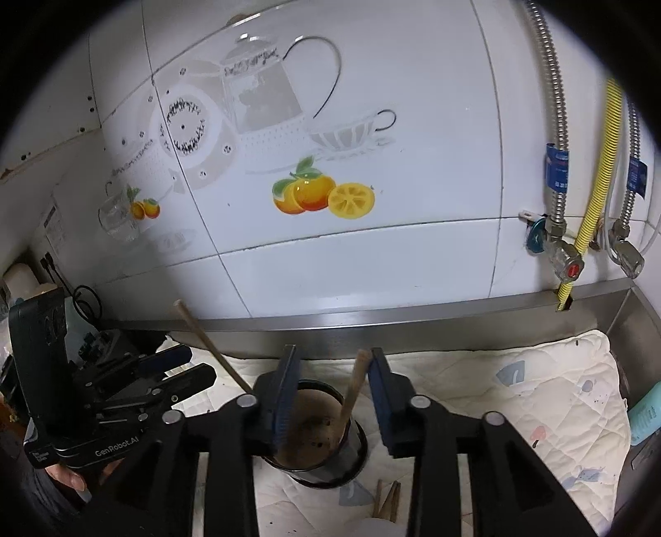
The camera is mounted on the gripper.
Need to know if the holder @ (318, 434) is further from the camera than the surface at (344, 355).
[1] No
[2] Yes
1
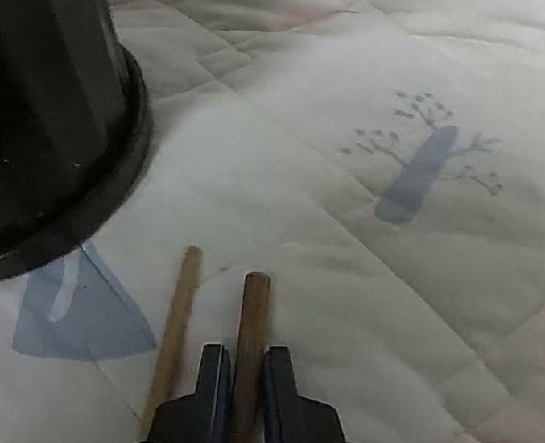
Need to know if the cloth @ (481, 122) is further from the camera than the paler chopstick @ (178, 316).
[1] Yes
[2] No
1
